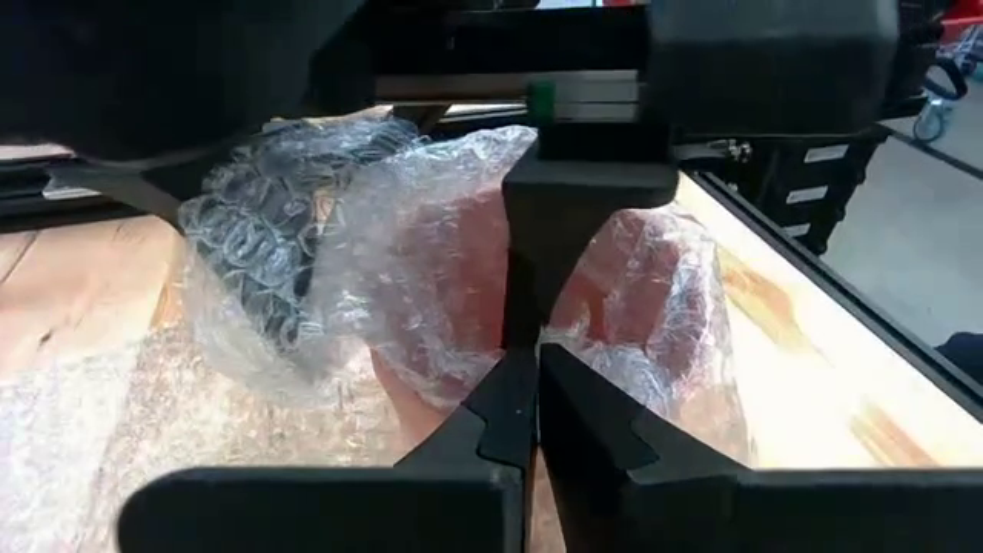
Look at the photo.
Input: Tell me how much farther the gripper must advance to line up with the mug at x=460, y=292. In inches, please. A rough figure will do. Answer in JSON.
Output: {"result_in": 1}
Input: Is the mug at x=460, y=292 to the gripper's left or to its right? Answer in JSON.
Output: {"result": "left"}
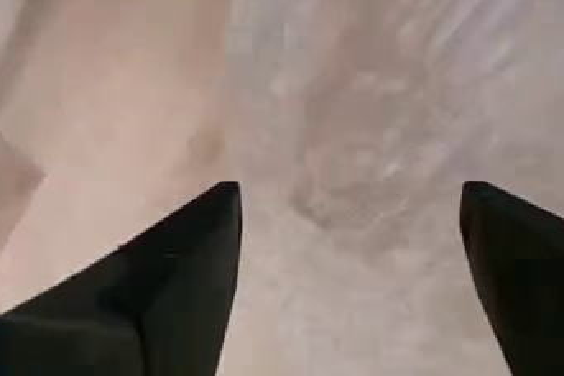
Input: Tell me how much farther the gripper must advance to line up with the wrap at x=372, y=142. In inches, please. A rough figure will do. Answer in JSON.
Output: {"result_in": 3}
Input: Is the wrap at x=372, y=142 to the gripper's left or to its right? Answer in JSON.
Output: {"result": "right"}
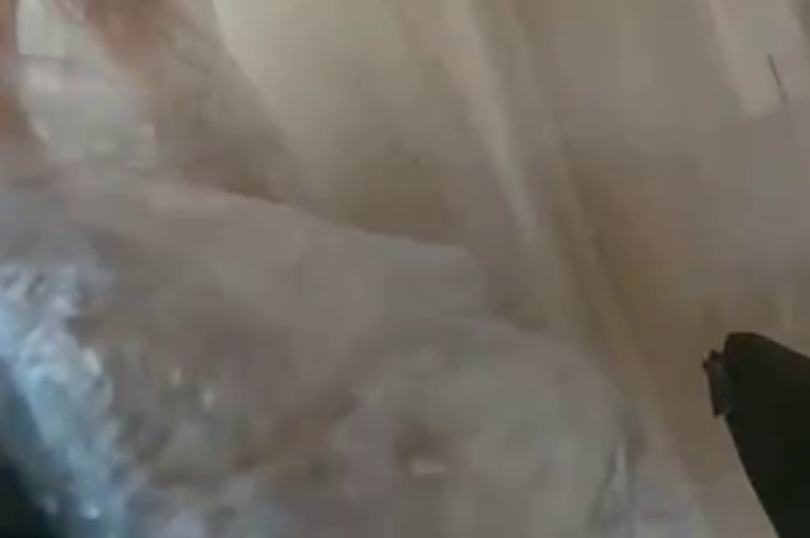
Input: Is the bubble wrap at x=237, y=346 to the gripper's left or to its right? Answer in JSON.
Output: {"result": "left"}
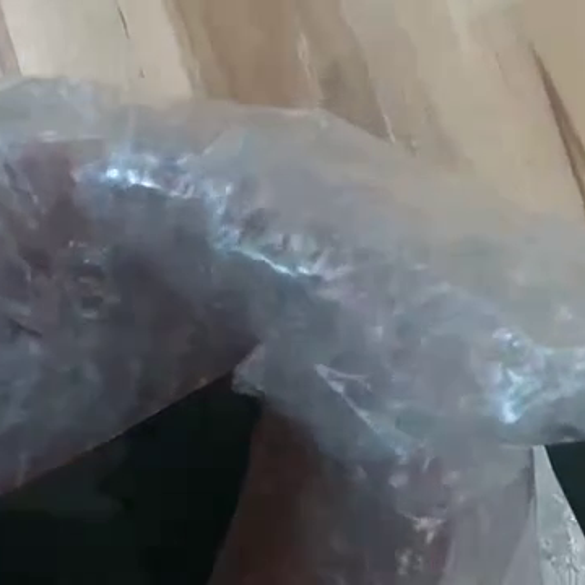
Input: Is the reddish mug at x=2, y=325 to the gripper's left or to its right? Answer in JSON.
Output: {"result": "left"}
